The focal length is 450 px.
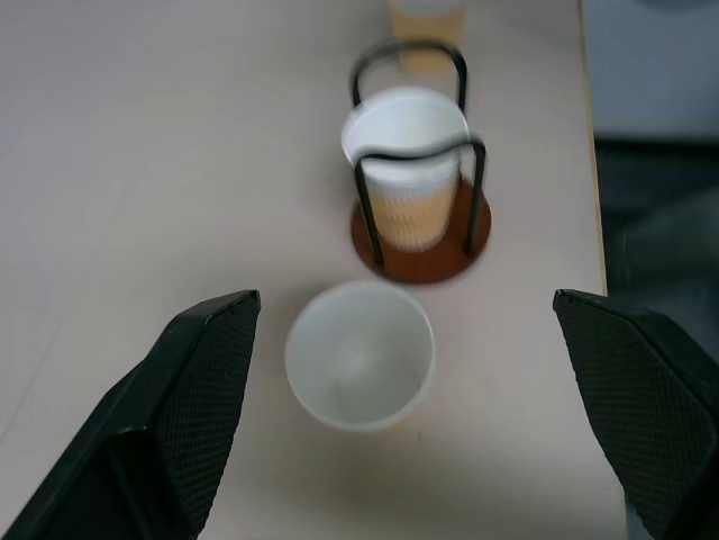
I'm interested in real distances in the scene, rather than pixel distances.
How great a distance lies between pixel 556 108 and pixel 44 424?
1.526 ft

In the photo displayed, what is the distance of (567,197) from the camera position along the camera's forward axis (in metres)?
0.332

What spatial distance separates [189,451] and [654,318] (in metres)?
0.079

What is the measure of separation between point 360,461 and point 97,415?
230mm

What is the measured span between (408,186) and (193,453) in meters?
0.199

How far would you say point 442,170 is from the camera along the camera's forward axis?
0.243 meters

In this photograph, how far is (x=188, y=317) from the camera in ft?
0.255

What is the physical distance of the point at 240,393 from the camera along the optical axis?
0.091 m

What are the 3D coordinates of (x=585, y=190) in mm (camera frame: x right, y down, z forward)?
(171, -62, 333)

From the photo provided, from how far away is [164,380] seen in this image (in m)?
0.064

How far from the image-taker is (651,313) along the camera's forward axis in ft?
0.254

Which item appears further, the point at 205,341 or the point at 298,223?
the point at 298,223

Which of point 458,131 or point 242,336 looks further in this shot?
point 458,131

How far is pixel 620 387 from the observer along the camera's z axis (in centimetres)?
7.8

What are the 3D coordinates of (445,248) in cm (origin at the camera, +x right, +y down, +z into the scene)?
(6.1, -1.7, 31.5)

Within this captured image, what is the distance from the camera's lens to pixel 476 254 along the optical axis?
309mm

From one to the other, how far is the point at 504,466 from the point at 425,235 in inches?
5.95

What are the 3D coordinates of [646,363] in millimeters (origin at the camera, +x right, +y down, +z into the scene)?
(46, 15, 71)

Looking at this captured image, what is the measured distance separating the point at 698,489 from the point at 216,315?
0.258ft

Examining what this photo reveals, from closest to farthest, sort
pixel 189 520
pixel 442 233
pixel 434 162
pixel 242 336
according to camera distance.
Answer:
1. pixel 189 520
2. pixel 242 336
3. pixel 434 162
4. pixel 442 233

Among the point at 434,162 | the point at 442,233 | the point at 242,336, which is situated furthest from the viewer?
the point at 442,233

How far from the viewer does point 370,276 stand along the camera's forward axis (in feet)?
1.070

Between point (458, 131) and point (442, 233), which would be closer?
point (458, 131)
